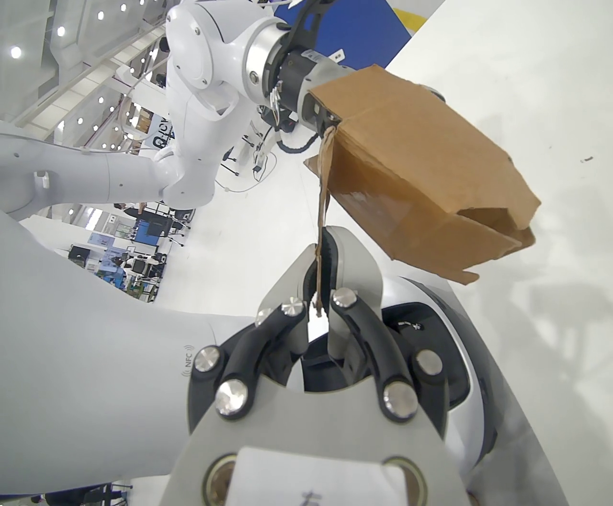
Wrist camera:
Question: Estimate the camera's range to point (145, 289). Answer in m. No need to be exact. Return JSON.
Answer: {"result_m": 4.0}

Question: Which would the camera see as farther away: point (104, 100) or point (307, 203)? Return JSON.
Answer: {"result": "point (104, 100)"}

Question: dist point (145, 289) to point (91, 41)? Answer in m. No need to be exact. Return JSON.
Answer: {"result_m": 5.1}

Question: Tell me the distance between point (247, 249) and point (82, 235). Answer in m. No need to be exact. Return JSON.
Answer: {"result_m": 3.8}

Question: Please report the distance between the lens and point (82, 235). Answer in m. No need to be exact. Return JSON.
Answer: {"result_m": 3.8}

